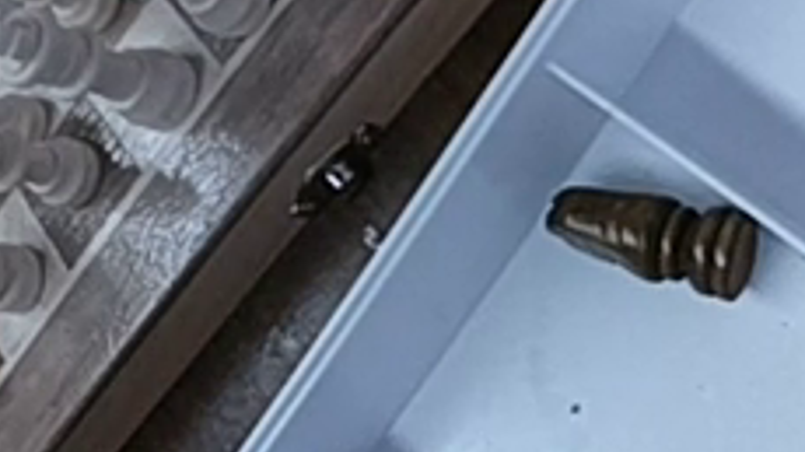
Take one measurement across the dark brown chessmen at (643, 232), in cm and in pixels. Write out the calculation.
True size ≈ 3.8 cm
Edges: (552, 210), (753, 260)
Size in the image = √((753 - 552)² + (260 - 210)²) = 207 px
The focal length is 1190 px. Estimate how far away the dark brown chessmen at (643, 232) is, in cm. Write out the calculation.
Depth = focal length · true size / size in the image = 1190 · 3.8 / 207 = 21.8 cm
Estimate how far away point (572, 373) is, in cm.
22.3
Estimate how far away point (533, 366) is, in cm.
22.7
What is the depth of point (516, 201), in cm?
22.2
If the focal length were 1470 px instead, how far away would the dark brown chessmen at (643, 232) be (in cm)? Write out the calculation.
Depth = focal length · true size / size in the image = 1470 · 3.8 / 207 = 27.0 cm
